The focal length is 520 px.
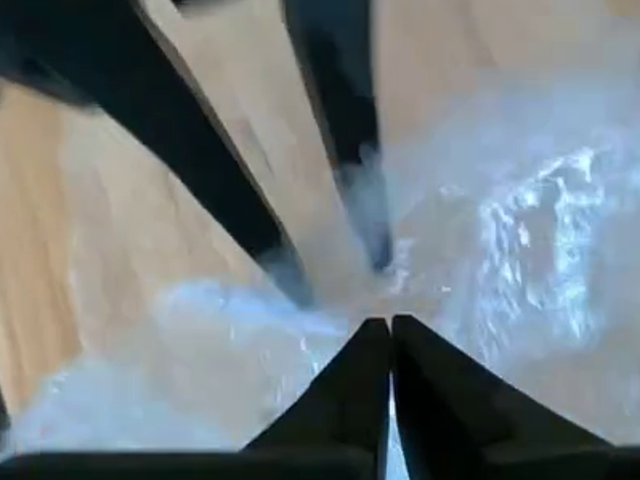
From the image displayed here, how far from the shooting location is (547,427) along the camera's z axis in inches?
2.41

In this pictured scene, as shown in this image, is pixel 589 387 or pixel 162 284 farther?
pixel 162 284

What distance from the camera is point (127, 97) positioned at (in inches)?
4.27

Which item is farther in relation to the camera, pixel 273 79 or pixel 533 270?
pixel 273 79

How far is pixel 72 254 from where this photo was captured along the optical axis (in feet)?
0.961

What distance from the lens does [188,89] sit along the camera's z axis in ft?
0.374

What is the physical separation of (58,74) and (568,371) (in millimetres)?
230

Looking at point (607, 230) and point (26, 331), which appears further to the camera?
point (26, 331)

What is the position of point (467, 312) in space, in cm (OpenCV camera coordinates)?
(7.0, 3.4, 24.4)

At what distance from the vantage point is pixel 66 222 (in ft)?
0.974

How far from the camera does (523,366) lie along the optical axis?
0.236 m

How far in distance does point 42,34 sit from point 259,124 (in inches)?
7.37

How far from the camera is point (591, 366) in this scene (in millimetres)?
232

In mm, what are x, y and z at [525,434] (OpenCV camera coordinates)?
(24, 23, 60)

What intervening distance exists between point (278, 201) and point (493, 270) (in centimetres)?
11.4

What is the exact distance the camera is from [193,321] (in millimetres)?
272

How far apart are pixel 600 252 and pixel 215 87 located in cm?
21.6

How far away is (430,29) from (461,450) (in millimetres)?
255

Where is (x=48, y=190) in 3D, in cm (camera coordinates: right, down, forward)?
(-15.3, -2.8, 30.3)

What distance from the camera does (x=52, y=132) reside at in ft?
1.014

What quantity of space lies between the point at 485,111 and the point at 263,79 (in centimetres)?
11.9
